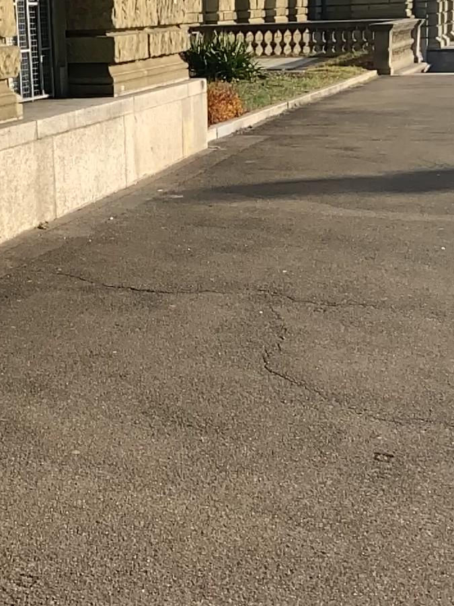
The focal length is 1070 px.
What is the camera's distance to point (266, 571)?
2951mm

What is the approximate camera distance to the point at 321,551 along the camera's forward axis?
3.07 meters

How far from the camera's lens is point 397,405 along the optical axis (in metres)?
4.13

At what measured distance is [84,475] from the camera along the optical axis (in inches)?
136

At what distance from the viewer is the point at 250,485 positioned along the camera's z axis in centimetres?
344
